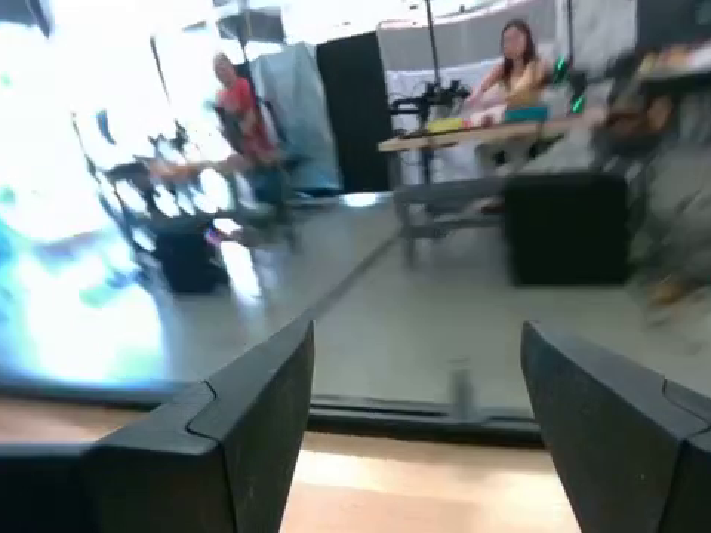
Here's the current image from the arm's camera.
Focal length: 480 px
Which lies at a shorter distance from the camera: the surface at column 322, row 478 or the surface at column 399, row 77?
the surface at column 322, row 478
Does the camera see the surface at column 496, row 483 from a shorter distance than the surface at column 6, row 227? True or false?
true
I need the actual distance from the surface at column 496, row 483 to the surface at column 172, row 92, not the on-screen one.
416 centimetres
